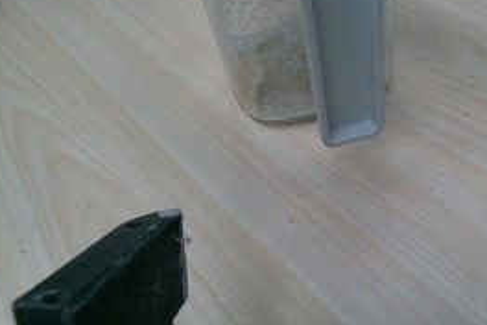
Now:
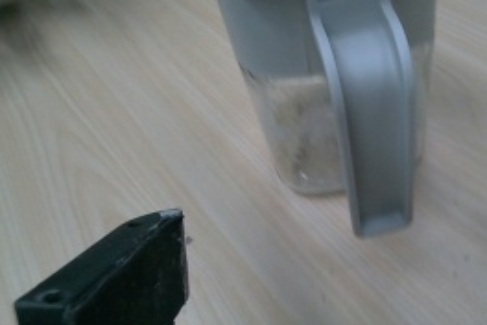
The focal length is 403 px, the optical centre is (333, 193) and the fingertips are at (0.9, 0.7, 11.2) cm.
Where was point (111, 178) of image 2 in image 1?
[55, 119]
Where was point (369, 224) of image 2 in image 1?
[339, 133]
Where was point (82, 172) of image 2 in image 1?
[19, 114]
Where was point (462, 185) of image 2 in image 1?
[432, 109]
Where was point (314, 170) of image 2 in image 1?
[278, 102]
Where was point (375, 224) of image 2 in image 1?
[345, 133]
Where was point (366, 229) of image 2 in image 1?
[335, 139]
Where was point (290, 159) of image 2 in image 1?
[253, 90]
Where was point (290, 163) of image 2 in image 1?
[253, 93]
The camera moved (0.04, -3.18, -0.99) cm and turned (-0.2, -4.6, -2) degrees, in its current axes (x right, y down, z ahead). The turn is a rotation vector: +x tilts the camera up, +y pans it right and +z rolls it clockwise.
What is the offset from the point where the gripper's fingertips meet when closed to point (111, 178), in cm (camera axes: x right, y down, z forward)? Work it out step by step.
Same point in image 1: (55, 119)
Lens distortion: small
With the camera's turn undone = (55, 119) rotated by (0.2, 4.6, 2) degrees = (103, 113)
Disparity in y = 113 - 178 = -65 px
Pixels from centre = 113 - 193 = -80 px
Depth = (focal length * move down - pixels from centre * move ahead) / disparity = (403 * (-3.18) - (-80) * (-0.99)) / (-65) = (-1281.54 - 79.2) / (-65) = -1360.74 / (-65) = 20.9 cm
Right of the camera = (x - centre x) * depth / focal length = (111 - 333) * 20.9 / 403 = -11.5 cm
Down from the camera = (y - centre y) * depth / focal length = (178 - 193) * 20.9 / 403 = -0.8 cm
Offset = (right, down, depth) - fingertips = (-11.5, -0.8, 20.9) - (0.9, 0.7, 11.2) = (-12.4, -1.5, 9.7) cm
Between the fingers? no
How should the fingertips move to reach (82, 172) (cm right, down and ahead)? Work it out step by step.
Same point in image 1: (19, 114)
Lens distortion: small
With the camera's turn undone = (19, 114) rotated by (0.2, 4.6, 2) degrees = (71, 107)
Disparity in y = 107 - 172 = -65 px
Pixels from centre = 107 - 193 = -86 px
Depth = (focal length * move down - pixels from centre * move ahead) / disparity = (403 * (-3.18) - (-86) * (-0.99)) / (-65) = (-1281.54 - 85.14) / (-65) = -1366.68 / (-65) = 21.0 cm
Right of the camera ≈ -13.2 cm
Down from the camera ≈ -1.1 cm
Offset = (right, down, depth) - fingertips = (-13.2, -1.1, 21.0) - (0.9, 0.7, 11.2) = (-14.1, -1.8, 9.8) cm
Between the fingers? no
